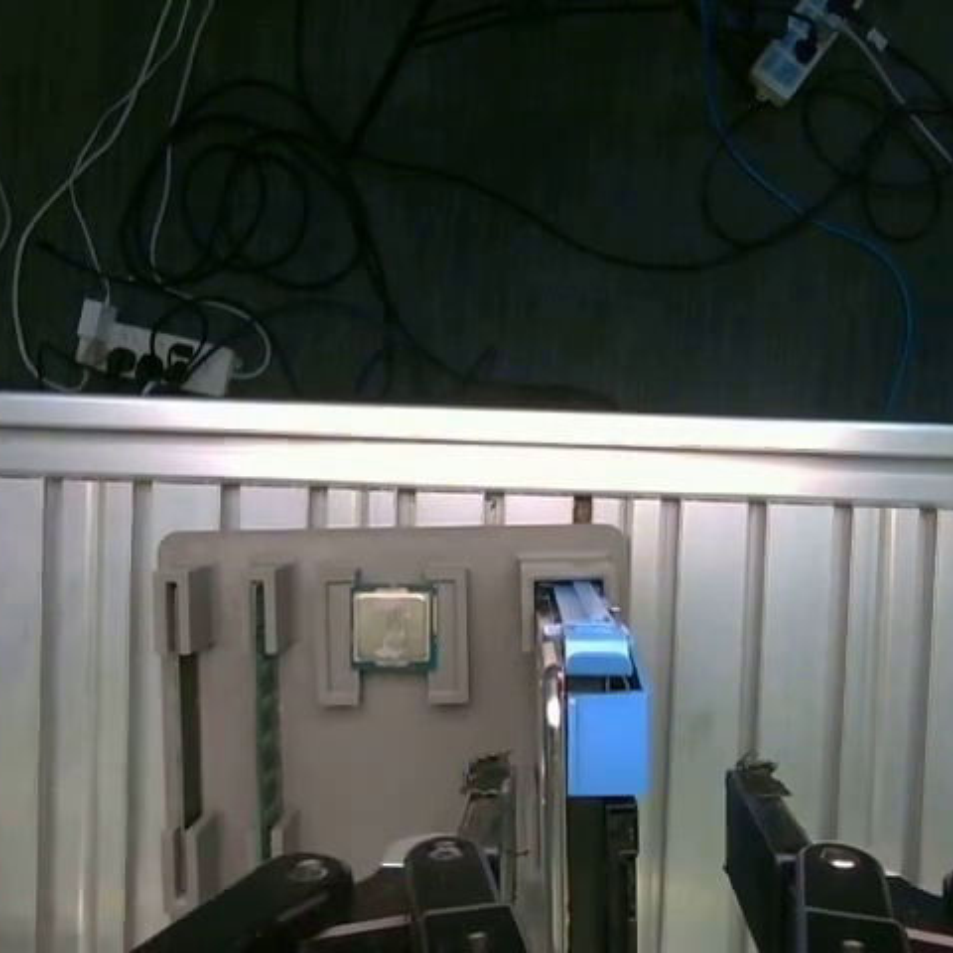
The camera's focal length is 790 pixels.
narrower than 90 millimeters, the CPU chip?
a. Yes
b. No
a
